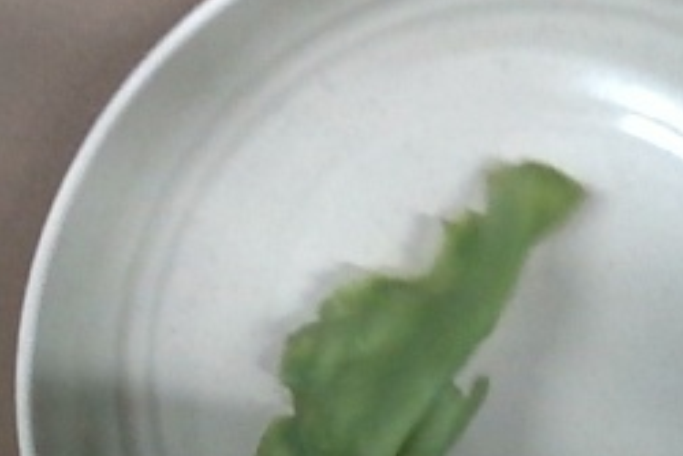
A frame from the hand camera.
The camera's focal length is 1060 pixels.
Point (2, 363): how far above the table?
0.000 metres
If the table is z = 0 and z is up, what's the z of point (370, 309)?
0.016 metres
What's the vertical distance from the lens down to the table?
0.213 metres
